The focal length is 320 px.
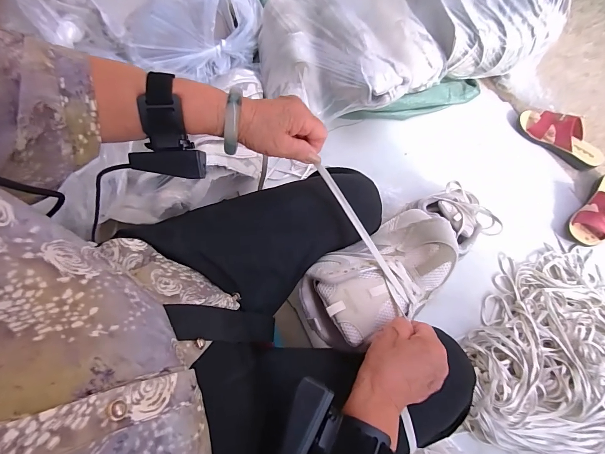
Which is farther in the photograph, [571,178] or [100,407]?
[571,178]

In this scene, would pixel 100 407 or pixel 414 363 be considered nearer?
pixel 100 407

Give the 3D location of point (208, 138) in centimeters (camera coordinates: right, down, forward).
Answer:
(-20.8, -19.6, 71.1)

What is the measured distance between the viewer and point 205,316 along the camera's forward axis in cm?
29.5

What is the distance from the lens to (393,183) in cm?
80.7

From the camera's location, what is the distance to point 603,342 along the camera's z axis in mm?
698

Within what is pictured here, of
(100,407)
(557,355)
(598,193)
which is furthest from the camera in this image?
(598,193)

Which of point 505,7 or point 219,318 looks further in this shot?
point 505,7

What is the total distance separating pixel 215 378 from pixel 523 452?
0.735 m

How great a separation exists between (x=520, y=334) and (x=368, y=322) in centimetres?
55.3

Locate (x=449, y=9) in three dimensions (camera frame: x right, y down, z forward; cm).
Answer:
(37.9, -56.0, 83.3)

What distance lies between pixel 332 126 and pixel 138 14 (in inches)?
21.06

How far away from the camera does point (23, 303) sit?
16.8cm

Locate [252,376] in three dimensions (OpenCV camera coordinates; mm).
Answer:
(-50, 147, 316)

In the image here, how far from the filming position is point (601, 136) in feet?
3.064

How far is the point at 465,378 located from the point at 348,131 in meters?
0.711

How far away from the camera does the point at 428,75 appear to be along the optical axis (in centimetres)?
85.3

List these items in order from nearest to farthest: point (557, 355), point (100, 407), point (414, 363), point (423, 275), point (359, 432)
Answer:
point (100, 407) → point (359, 432) → point (414, 363) → point (423, 275) → point (557, 355)

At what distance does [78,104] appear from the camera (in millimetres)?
261

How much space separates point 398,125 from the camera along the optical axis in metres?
0.918

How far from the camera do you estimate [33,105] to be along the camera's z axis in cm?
24.8

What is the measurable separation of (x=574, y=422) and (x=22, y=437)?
891mm

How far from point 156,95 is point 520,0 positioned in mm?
989
